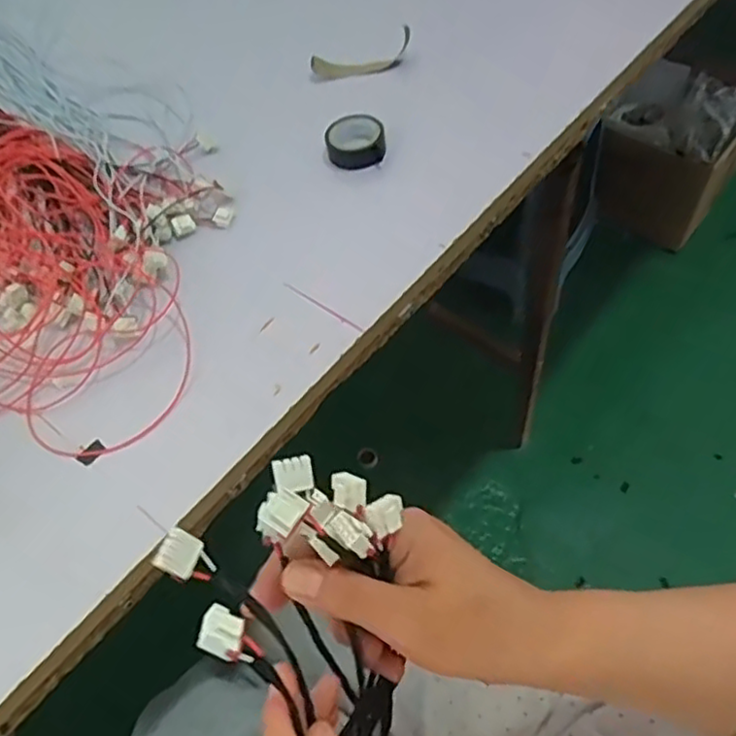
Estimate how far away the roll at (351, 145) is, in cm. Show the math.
Endpoints: (324, 141), (385, 141)
Actual size ~ 5.4 cm
Apparent size = 385 - 324 = 61 px
Focal length ~ 670 px
Depth = focal length * actual size / apparent size = 670 * 5.4 / 61 = 59.3 cm
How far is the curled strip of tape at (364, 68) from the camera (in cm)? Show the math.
Endpoints: (311, 72), (410, 39)
Actual size ~ 10.3 cm
Apparent size = sqrt((410 - 311)**2 + (72 - 39)**2) = 104 px
Depth = focal length * actual size / apparent size = 670 * 10.3 / 104 = 66.4 cm
